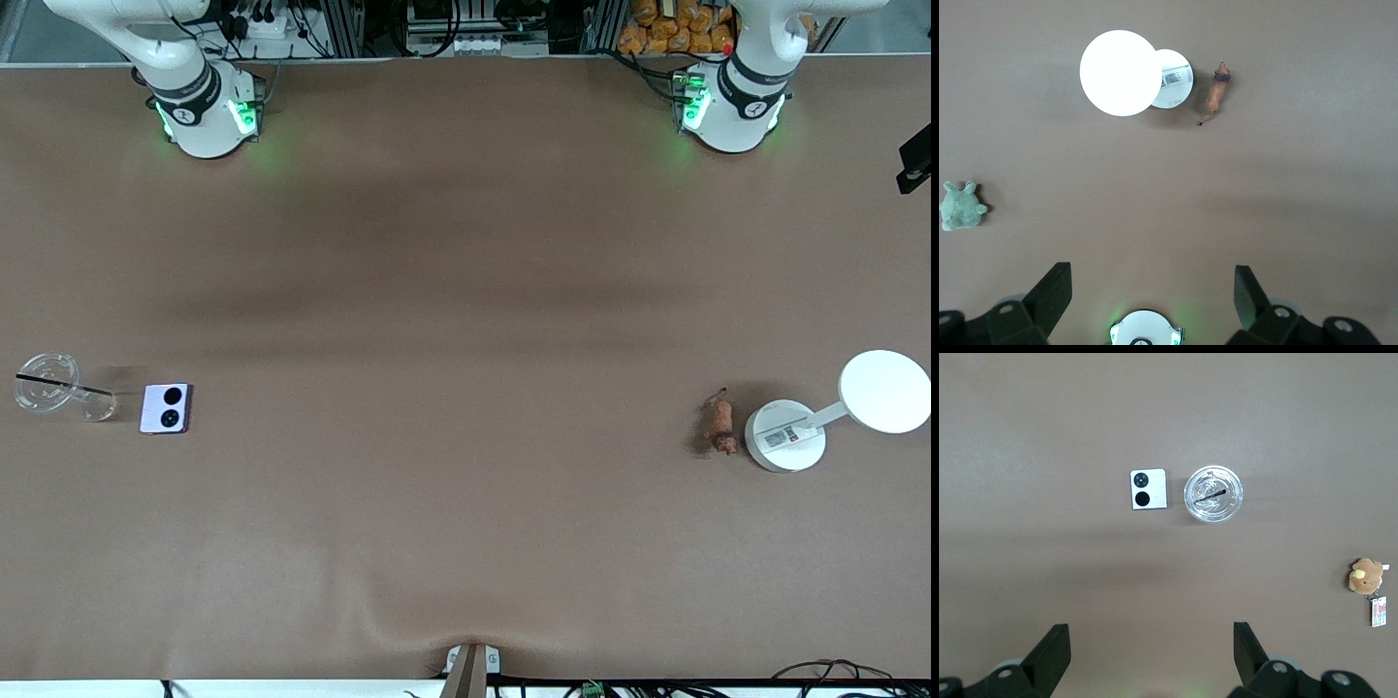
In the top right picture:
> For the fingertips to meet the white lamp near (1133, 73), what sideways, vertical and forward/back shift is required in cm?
Left by 4.3 cm; up by 18.7 cm; forward by 24.8 cm
